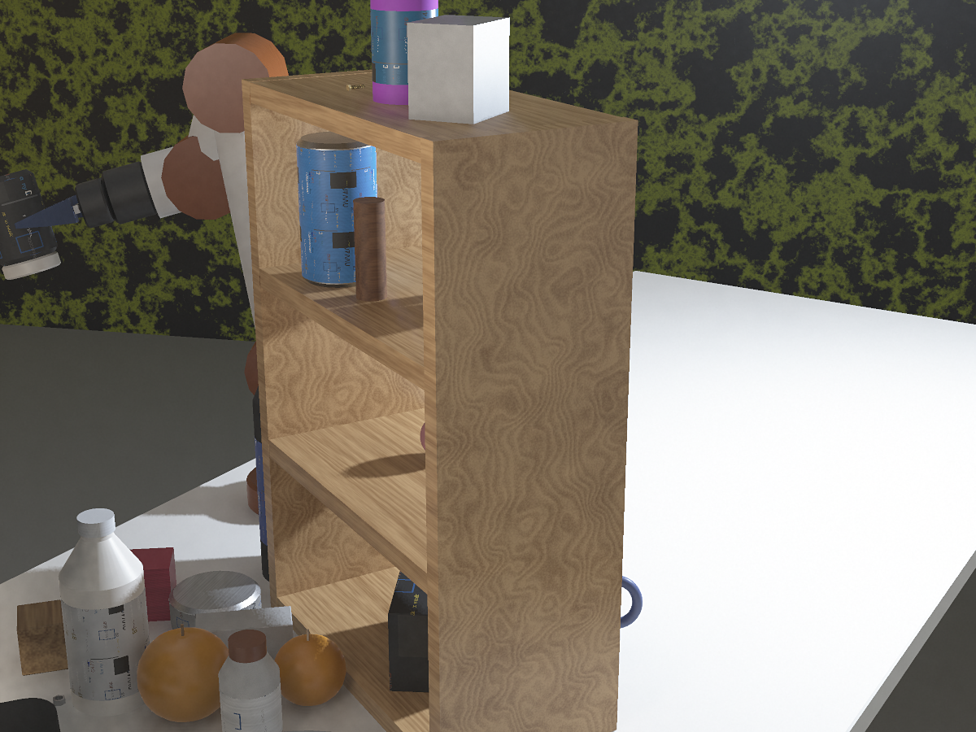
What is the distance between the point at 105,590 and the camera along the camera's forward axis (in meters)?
1.172

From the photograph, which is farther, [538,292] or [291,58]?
[291,58]

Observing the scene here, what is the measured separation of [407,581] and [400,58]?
1.475ft

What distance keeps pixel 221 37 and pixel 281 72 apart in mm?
3242

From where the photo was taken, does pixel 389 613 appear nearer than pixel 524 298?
No

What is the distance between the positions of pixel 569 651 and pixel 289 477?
13.56 inches

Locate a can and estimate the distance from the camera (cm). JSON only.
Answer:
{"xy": [330, 204], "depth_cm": 117.8}

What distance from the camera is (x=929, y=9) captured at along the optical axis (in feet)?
13.457

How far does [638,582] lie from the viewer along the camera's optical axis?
4.710 ft

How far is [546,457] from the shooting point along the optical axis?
3.507 feet

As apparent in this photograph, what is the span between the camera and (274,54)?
1.477 meters

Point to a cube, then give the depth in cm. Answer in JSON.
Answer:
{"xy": [41, 638], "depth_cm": 126.2}

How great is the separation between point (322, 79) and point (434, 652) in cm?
49.6

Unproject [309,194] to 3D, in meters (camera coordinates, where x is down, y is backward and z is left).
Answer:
(-0.141, -1.182, 0.148)

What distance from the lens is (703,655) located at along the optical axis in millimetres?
1302

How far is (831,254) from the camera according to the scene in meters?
4.386

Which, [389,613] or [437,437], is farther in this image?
[389,613]

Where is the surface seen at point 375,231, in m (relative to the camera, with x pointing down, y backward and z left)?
(-0.108, -1.149, 0.090)

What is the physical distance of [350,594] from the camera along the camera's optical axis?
1375 millimetres
